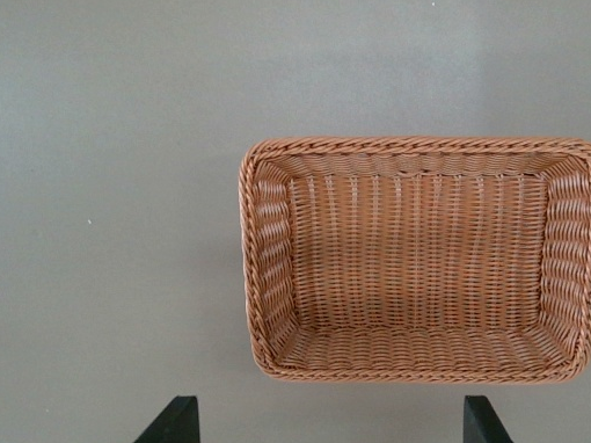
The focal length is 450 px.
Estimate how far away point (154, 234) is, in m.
0.498
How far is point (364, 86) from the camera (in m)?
0.463
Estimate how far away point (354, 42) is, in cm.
45.6
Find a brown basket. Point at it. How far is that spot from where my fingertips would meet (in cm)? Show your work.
Where the fingertips would meet: at (332, 405), depth ≈ 16.4 cm
Brown basket: at (411, 259), depth ≈ 48.8 cm
Forward = object depth - fingertip depth = 48.8 - 16.4 = 32.4 cm
Right of the fingertips ≈ 6.6 cm
Down from the fingertips ≈ -3.7 cm
Distance = √(forward² + right² + down²) = √(32.4² + 6.6² + (-3.7)²) = 33.3 cm
